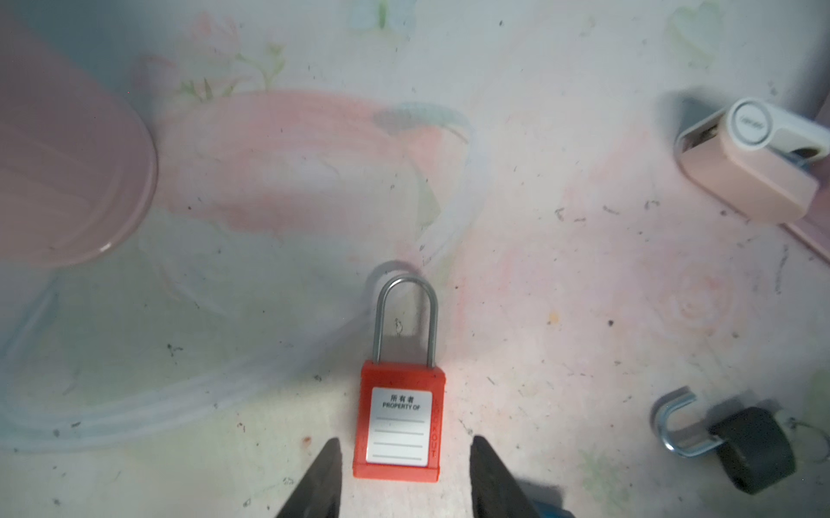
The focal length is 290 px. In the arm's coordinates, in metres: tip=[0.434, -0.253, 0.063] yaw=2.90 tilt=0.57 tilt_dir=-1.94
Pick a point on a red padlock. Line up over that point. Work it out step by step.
Red padlock: at (398, 426)
Going straight down, the gripper lands at: (394, 414)
Gap right in the picture ≈ 0.002 m
Gap up in the picture ≈ -0.005 m
Picture right, in the arm's axes = (cos(yaw), sin(yaw)) = (cos(2.90), sin(2.90)) = (-0.971, 0.239)
Picture up, in the arm's axes = (-sin(yaw), cos(yaw)) = (-0.239, -0.971)
Move = gap right × picture right + gap up × picture up = 0.002 × (-0.971, 0.239) + (-0.005) × (-0.239, -0.971) = (-0.001, 0.005) m
Goal = tip + move = (0.434, -0.253) + (-0.001, 0.005) = (0.433, -0.248) m
Length of the move = √((-0.001)² + 0.005²) = 0.005 m
Lined up to begin with (within 0.02 m)? 0.005 < 0.02, so yes
